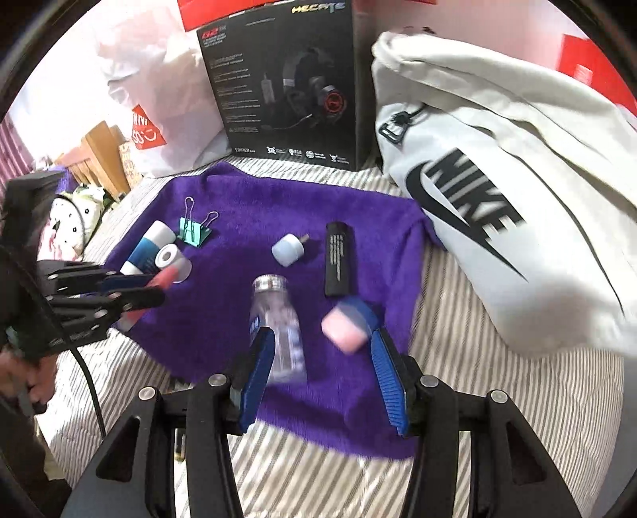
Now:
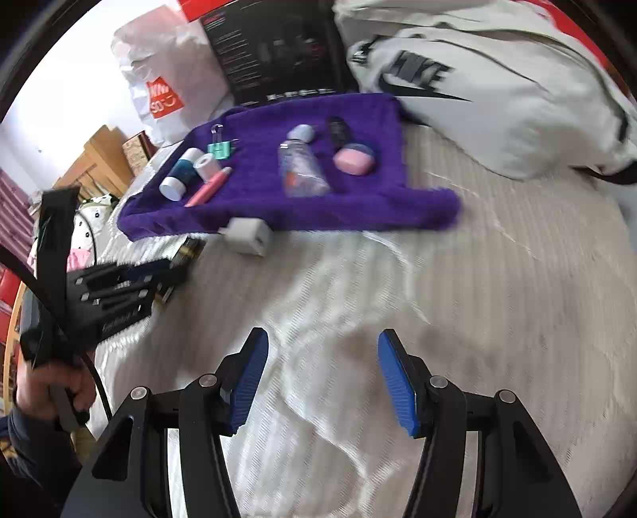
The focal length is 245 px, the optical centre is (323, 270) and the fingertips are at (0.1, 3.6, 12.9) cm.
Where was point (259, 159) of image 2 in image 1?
[233, 270]
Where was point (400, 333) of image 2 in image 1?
out of view
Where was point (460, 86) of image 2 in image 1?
[523, 256]
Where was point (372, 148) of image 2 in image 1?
[373, 306]
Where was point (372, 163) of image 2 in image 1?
[365, 341]
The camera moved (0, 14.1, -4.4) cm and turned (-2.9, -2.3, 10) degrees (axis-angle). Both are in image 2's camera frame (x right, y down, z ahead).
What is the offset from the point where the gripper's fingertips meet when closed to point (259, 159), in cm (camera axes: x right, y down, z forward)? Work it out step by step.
In image 1: (233, 270)
Lens distortion: too large to triangulate
Depth ~ 27.8 cm
Right of the camera ~ -8.0 cm
Down from the camera ~ -14.0 cm
Offset = (right, down, depth) - fingertips = (-8.0, -14.0, 27.8) - (0.1, 3.6, 12.9) = (-8.1, -17.6, 14.9) cm
Between the fingers? no
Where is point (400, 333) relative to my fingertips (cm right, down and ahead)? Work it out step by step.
In image 1: out of view, so can't triangulate
Depth ~ 15.5 cm
Right of the camera ~ 5.2 cm
Down from the camera ~ 4.2 cm
Offset = (right, down, depth) - fingertips = (5.2, 4.2, 15.5) - (0.1, 3.6, 12.9) = (5.1, 0.6, 2.6) cm
Between the fingers? no
